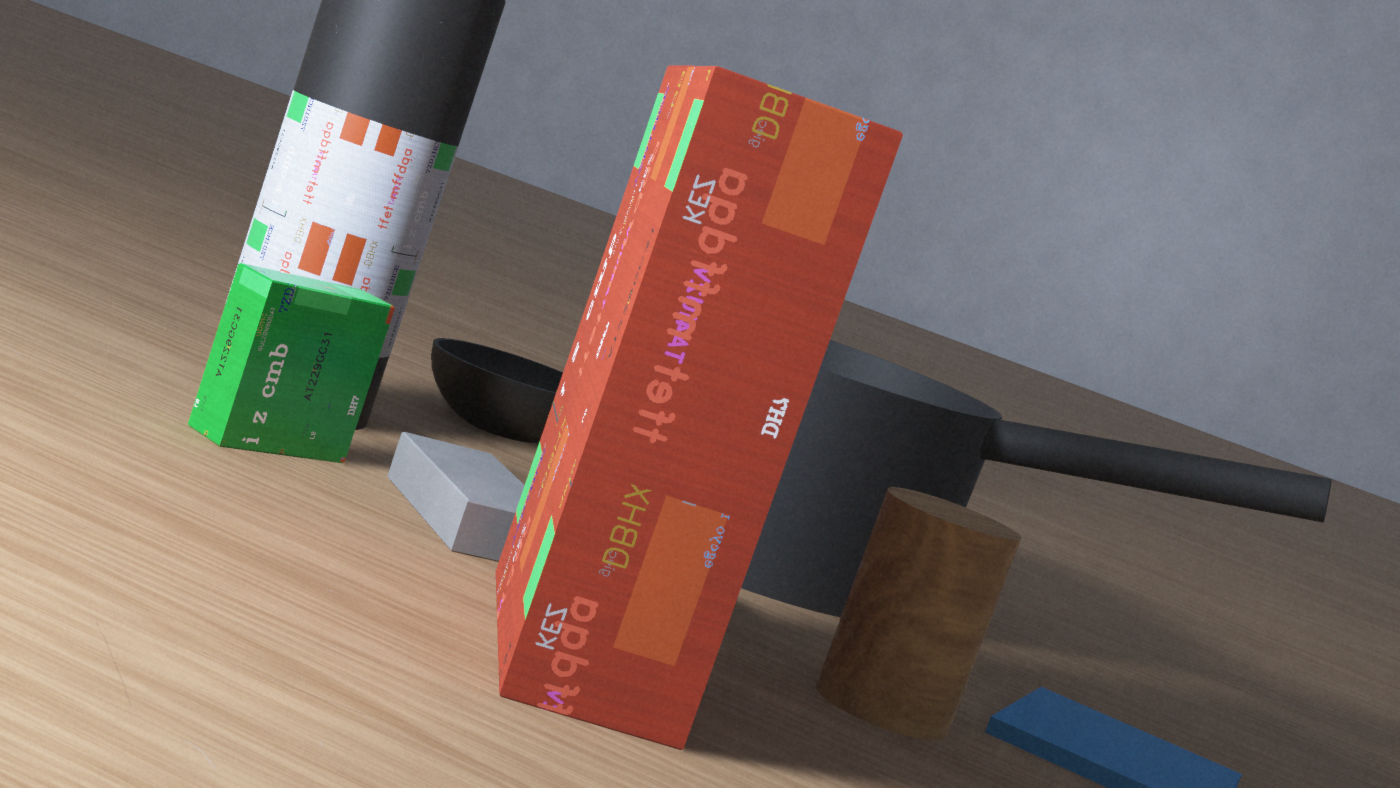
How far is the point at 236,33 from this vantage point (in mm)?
4143

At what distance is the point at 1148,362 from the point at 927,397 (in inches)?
101.88

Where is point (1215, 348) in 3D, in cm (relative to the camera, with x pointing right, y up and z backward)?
(94.8, 8.4, -354.9)

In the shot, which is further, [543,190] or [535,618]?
[543,190]

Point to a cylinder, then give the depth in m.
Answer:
(917, 614), 0.776 m

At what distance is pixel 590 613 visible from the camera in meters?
0.65

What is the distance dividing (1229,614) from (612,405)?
898 millimetres

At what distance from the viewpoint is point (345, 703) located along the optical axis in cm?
59.7

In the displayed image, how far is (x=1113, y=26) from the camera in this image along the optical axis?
3592 millimetres

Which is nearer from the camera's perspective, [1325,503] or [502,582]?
[502,582]

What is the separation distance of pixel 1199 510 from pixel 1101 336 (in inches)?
60.82

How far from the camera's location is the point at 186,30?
13.714ft

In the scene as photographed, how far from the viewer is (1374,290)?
11.367 ft

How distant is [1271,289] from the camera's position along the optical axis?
351.7 centimetres

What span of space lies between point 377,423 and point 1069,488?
0.99 meters

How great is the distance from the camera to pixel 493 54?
3.97 m

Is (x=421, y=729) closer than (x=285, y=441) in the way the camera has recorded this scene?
Yes

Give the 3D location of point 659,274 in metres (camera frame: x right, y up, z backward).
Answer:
(-0.013, 0.039, -0.636)
